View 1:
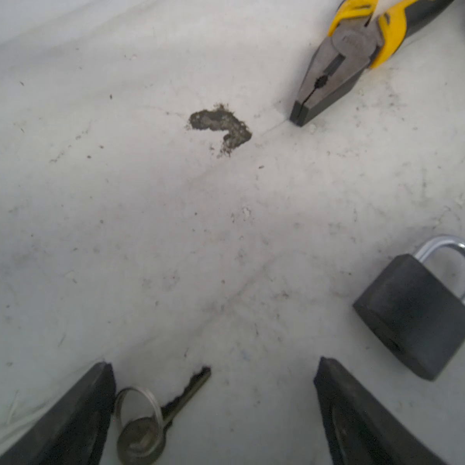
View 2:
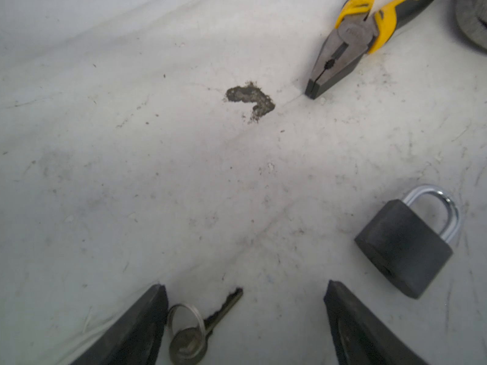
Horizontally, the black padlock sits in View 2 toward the right.
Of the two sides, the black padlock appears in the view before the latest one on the right.
